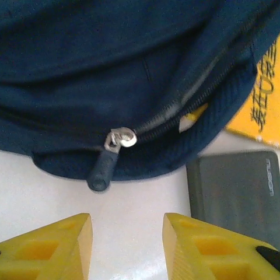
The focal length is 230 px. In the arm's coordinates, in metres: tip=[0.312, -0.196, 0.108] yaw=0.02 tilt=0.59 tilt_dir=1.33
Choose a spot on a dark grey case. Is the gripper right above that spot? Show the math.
Dark grey case: pixel (240, 192)
Spot straight below the gripper: (108, 197)
Offset right in the image ≈ 0.099 m
Offset up in the image ≈ 0.003 m
Image right, in the arm's axes = (cos(yaw), sin(yaw)) = (cos(0.02), sin(0.02)) = (1.000, 0.020)
Image up, in the arm's axes = (-sin(yaw), cos(yaw)) = (-0.020, 1.000)
Move = offset right · image right + offset up · image up = 0.099 · (1.000, 0.020) + 0.003 · (-0.020, 1.000) = (0.099, 0.005) m
Target = tip + move = (0.312, -0.196) + (0.099, 0.005) = (0.411, -0.191) m
Length of the move = √(0.099² + 0.005²) = 0.099 m
Lined up (within 0.02 m)? 0.099 ≥ 0.02, so no
